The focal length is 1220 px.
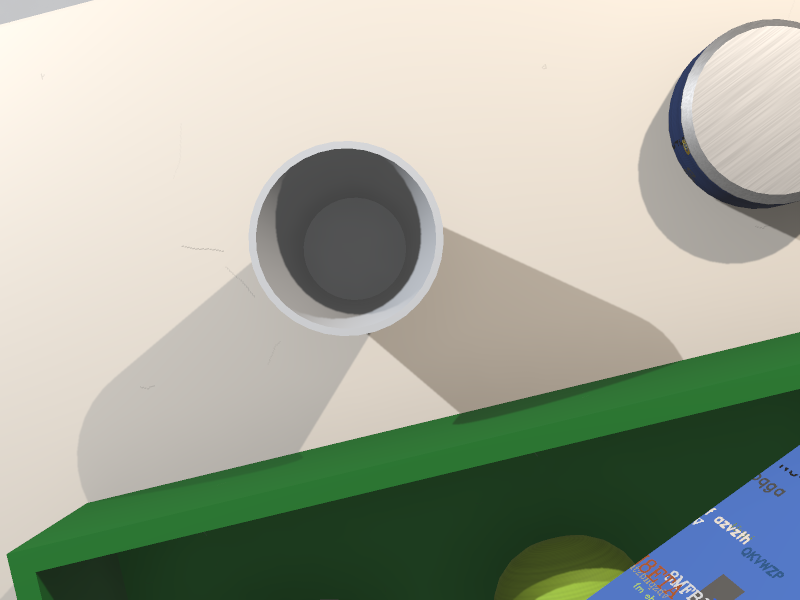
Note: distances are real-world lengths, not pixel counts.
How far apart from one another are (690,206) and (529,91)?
96mm

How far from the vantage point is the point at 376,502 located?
58.5 centimetres

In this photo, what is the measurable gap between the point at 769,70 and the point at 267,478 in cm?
29.0

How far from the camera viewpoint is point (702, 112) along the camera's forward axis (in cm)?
55.3

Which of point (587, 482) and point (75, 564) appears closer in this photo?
point (75, 564)

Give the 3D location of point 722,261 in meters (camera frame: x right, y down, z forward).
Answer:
(0.156, -0.019, 0.588)

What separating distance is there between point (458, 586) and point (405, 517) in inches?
1.65

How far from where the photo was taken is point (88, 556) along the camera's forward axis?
46.8 cm

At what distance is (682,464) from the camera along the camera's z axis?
58.5 cm

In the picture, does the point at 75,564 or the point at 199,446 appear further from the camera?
the point at 199,446

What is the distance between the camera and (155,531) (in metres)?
0.47

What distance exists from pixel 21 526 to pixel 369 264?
211 mm

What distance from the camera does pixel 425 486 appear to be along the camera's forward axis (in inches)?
23.03

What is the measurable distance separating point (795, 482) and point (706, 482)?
0.11 meters

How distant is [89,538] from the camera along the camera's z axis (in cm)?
46.8

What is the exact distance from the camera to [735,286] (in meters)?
0.59

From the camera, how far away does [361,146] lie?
0.49m

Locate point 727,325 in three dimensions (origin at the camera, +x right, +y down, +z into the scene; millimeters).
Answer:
(158, 12, 588)

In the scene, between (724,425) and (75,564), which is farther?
(724,425)

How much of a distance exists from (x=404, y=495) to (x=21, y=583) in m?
0.19

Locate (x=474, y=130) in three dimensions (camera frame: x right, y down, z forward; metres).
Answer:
(0.036, -0.082, 0.588)
